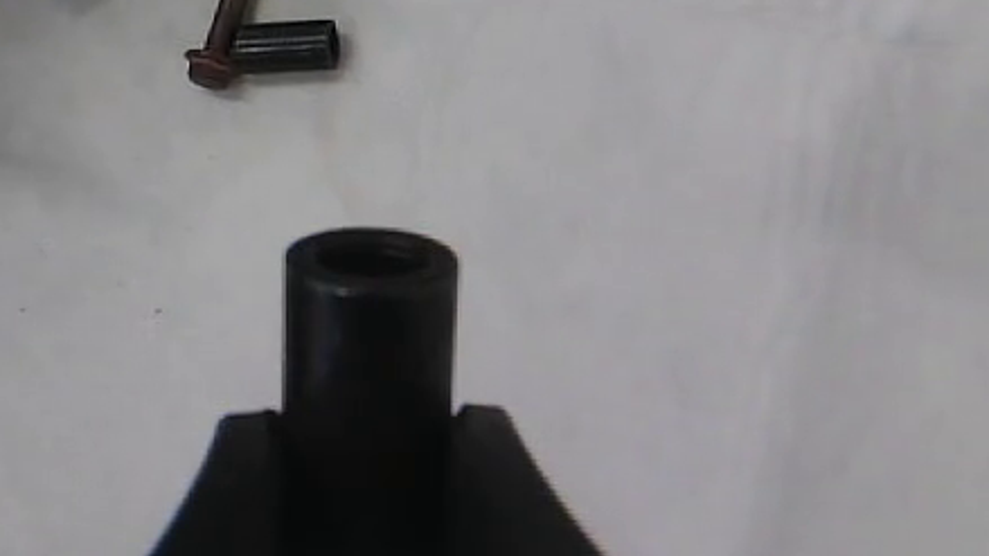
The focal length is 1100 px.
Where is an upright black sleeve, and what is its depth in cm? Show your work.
Position in the image: (370, 316)
Opposite edges: (280, 409), (451, 417)
Span in pixels = √((451 − 280)² + (417 − 409)²) = 171 px
Physical span ≈ 1.8 cm
Distance = focal length × physical span ÷ span in pixels = 1100 × 1.8 ÷ 171 = 11.6 cm
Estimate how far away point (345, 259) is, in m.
0.12
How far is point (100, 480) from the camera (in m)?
0.38
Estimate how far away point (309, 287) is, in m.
0.11
